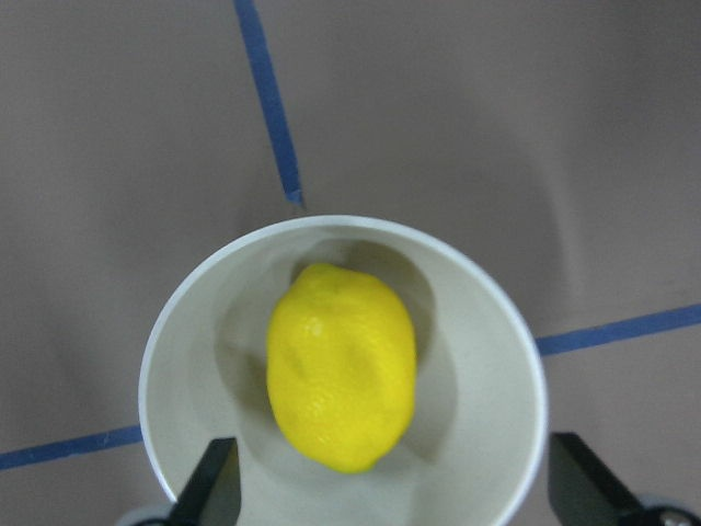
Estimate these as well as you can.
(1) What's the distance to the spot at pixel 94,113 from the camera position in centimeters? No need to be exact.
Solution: 24cm
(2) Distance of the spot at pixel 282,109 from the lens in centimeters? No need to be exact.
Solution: 23cm
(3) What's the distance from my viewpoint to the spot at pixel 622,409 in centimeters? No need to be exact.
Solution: 25cm
